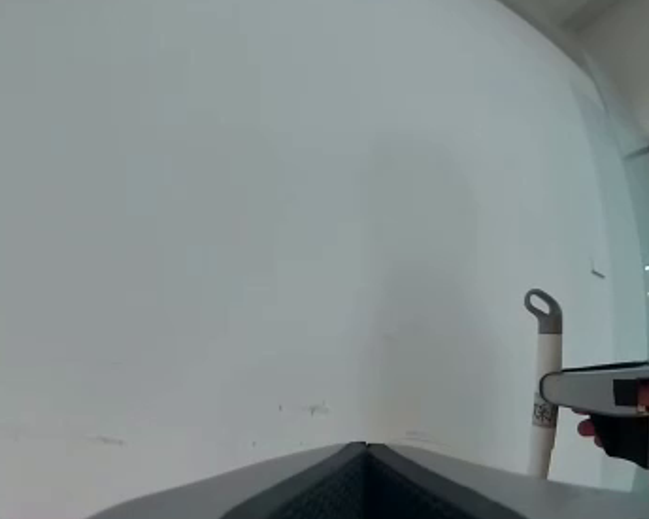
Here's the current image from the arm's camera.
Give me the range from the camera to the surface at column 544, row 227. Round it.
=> 57 cm
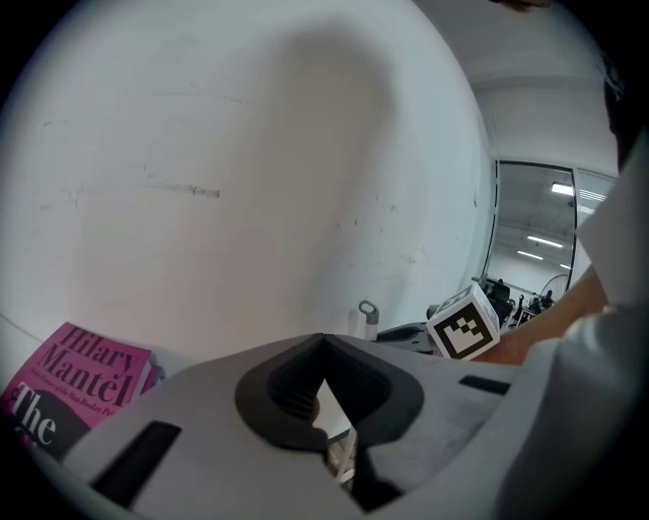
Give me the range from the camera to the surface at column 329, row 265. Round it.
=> 21 cm
